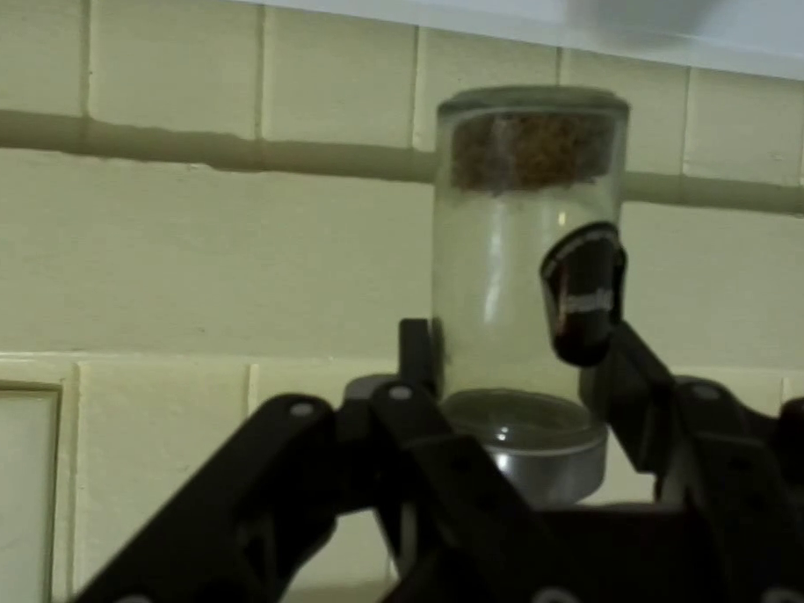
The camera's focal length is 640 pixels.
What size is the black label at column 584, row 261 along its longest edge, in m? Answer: Approx. 0.032 meters.
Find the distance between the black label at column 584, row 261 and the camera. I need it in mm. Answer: Approx. 145 millimeters.
